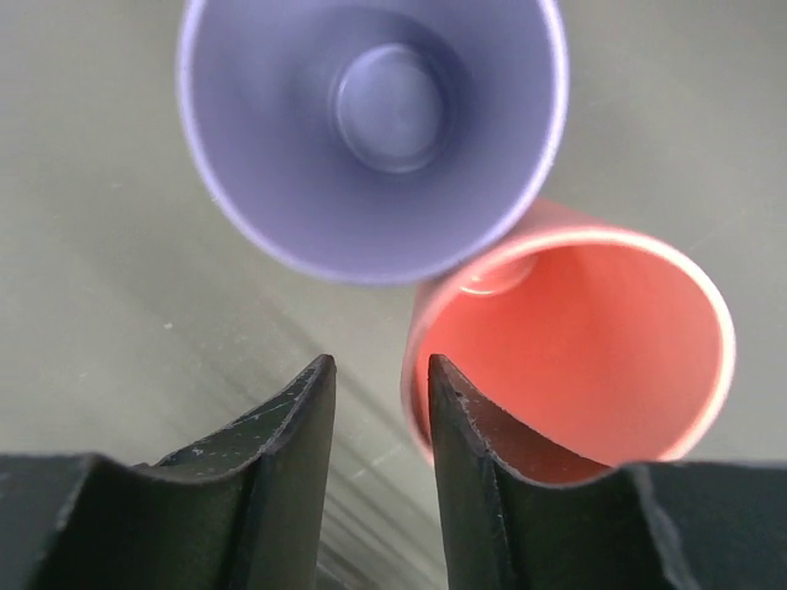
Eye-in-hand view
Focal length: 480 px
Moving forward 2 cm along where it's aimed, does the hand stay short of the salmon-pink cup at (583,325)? yes
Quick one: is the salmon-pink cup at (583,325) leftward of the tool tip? no
